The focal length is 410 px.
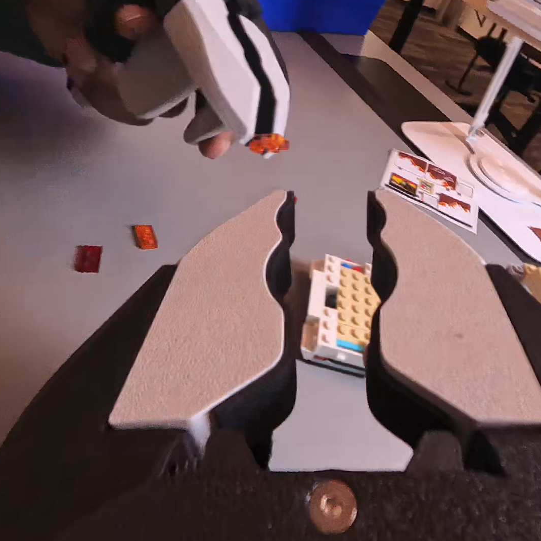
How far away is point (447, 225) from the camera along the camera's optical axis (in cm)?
34.1

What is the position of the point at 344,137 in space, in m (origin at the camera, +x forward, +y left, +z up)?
(0.391, -0.076, 0.136)

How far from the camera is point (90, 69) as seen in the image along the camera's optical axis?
0.202 m

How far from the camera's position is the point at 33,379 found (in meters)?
0.188

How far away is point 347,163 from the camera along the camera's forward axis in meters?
0.361

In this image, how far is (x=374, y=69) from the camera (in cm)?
54.8

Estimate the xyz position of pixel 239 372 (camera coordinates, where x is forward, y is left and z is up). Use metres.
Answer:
(0.074, 0.004, -0.017)

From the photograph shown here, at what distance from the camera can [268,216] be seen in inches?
4.41

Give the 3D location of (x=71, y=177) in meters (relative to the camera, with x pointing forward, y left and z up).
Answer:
(0.262, 0.117, 0.059)

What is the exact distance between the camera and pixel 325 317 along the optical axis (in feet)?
0.716

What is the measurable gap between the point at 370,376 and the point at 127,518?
1.69 inches

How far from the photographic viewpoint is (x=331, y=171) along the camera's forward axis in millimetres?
344

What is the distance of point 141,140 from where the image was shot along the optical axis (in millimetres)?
302

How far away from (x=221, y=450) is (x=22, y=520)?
0.98 inches
